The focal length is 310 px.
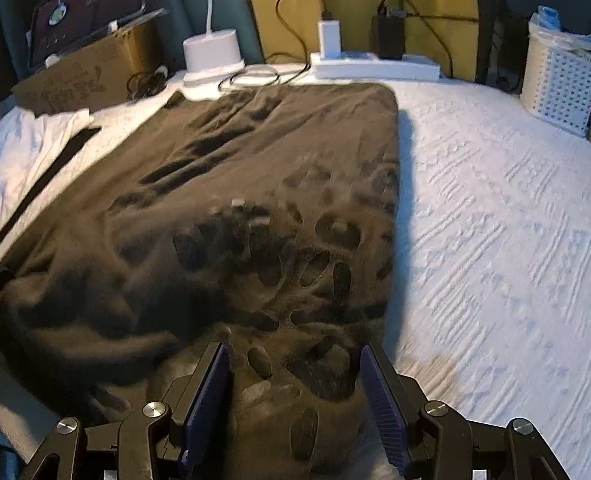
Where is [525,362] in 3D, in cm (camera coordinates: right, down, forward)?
(11.5, 5.8, 11.2)

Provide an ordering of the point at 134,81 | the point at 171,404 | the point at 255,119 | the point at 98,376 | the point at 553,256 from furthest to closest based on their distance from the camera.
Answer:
the point at 134,81 → the point at 255,119 → the point at 553,256 → the point at 98,376 → the point at 171,404

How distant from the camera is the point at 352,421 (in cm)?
9.8

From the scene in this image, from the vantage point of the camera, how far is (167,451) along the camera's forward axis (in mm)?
59

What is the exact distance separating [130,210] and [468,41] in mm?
481

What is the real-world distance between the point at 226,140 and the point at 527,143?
0.308 meters

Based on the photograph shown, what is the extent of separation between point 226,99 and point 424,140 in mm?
201

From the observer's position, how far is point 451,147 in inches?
9.59

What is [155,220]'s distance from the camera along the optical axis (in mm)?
154

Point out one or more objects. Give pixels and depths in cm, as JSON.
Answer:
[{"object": "dark olive-brown cotton garment", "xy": [218, 211], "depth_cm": 15.2}, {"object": "white power strip", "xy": [377, 64], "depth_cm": 36.8}, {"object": "white textured quilt", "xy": [521, 280], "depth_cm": 14.4}]

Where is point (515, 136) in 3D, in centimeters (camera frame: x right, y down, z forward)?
(24.0, -12.2, 26.0)

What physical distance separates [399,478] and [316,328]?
0.245ft

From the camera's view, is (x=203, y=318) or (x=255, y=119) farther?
(x=255, y=119)

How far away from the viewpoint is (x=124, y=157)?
0.812 ft

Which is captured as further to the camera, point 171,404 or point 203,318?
point 203,318

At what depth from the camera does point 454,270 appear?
15.5 centimetres

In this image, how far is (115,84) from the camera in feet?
1.324

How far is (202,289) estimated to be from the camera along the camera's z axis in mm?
136
